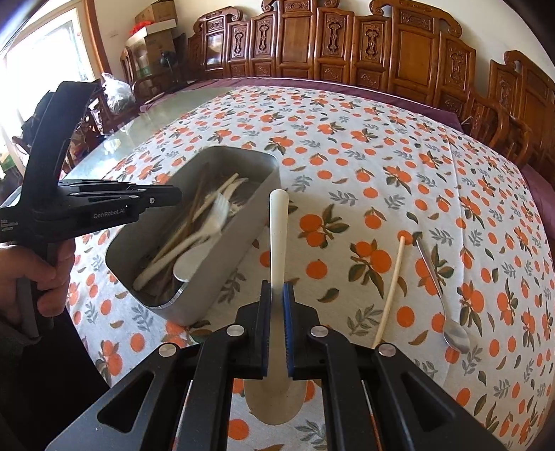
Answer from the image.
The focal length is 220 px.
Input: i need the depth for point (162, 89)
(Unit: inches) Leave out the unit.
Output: 53.6
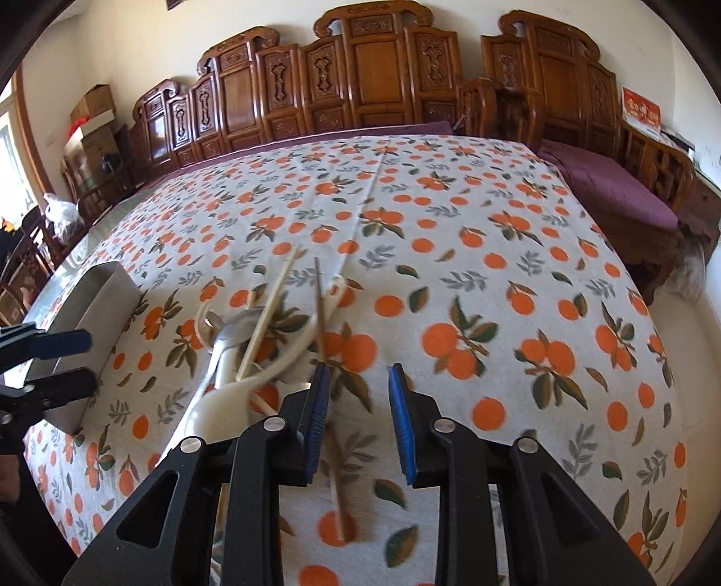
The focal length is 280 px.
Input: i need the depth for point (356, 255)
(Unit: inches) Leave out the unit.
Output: 9.7
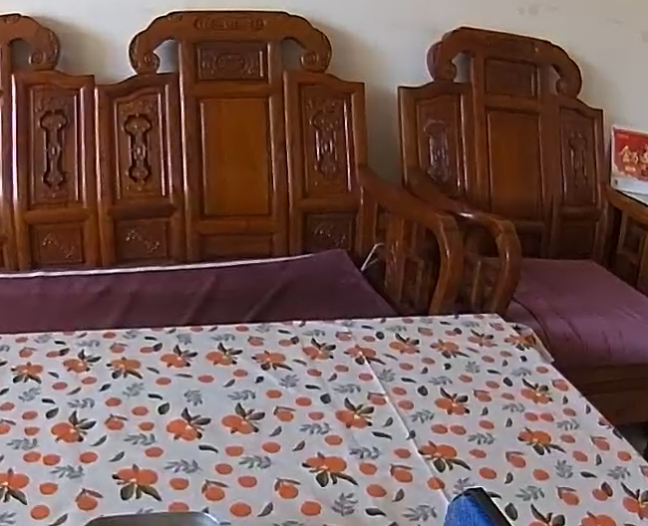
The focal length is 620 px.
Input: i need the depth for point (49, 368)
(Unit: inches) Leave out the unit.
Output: 30.9
